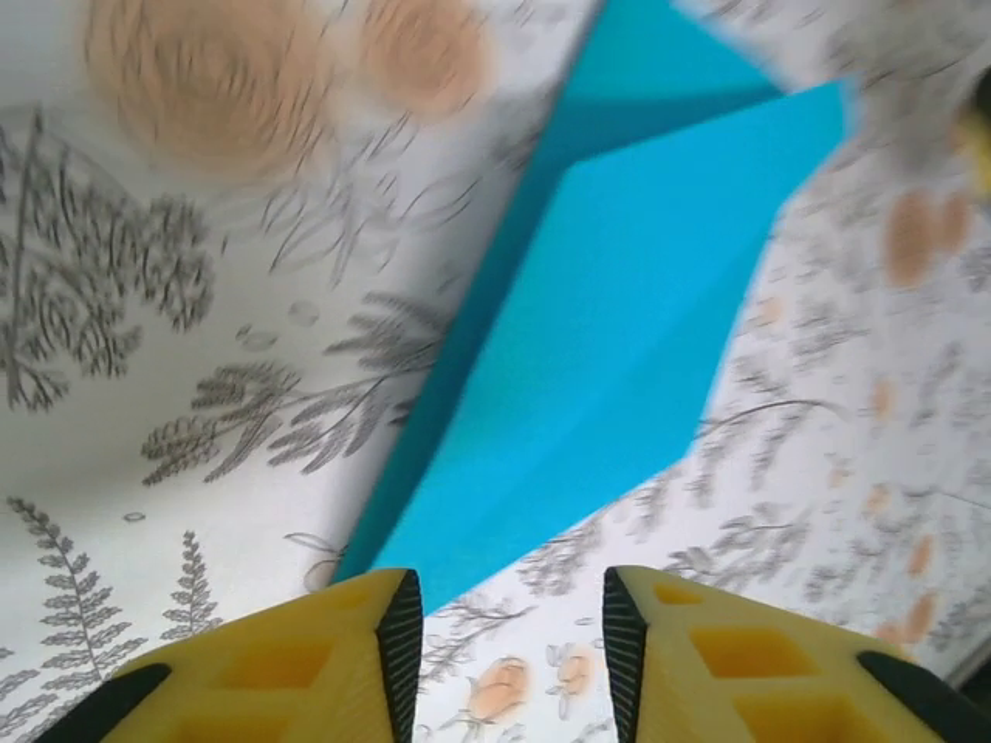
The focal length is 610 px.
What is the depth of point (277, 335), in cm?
12.0
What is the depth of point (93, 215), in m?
0.101
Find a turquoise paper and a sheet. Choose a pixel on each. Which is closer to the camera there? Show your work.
Turquoise paper: pixel (565, 390), depth ~ 15.1 cm
Sheet: pixel (222, 341), depth ~ 11.5 cm
Depths: 11.5 < 15.1
Closer: sheet
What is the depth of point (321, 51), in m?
0.116
